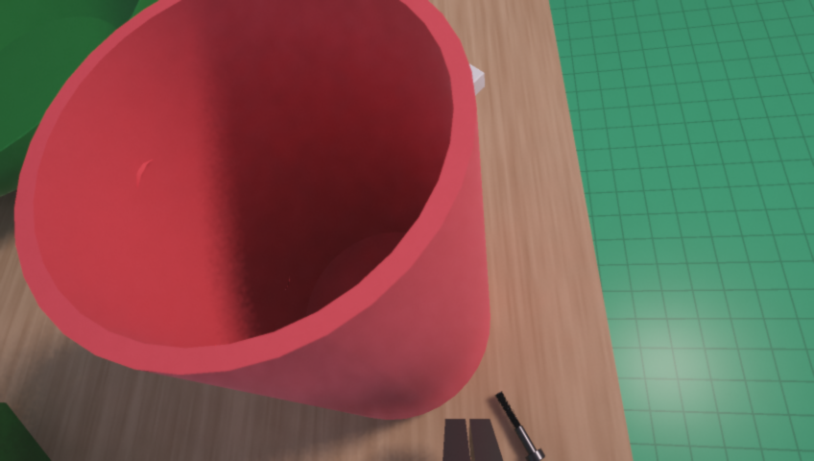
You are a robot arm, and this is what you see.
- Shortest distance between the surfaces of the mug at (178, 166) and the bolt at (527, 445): 1 cm
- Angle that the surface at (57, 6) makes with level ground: 24 degrees
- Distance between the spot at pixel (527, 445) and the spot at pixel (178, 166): 12 cm
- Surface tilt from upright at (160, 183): 0 degrees
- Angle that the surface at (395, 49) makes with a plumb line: 0 degrees
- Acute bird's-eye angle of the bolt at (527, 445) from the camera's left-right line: 63 degrees
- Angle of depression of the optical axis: 64 degrees
